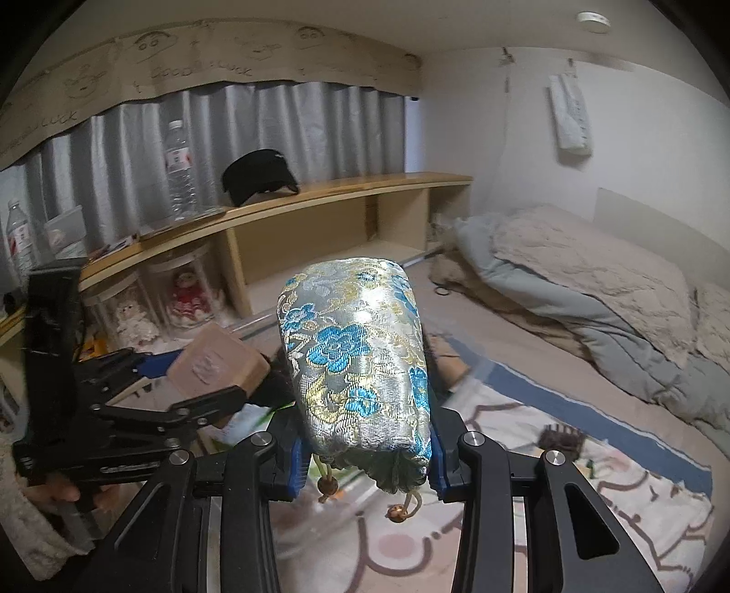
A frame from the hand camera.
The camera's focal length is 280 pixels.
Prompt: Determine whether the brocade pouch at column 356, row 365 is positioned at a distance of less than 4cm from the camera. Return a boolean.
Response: False

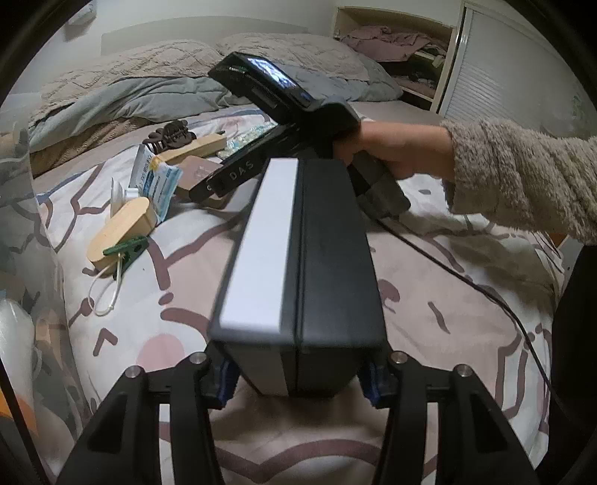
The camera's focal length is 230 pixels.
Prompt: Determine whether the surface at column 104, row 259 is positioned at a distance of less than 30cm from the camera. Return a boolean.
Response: True

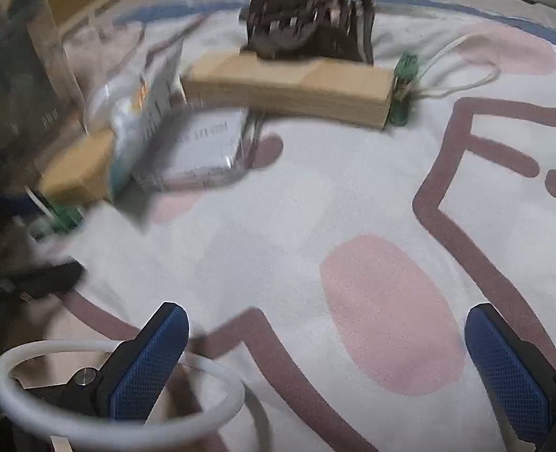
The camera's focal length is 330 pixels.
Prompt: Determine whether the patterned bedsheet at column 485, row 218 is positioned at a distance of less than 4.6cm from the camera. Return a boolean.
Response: False

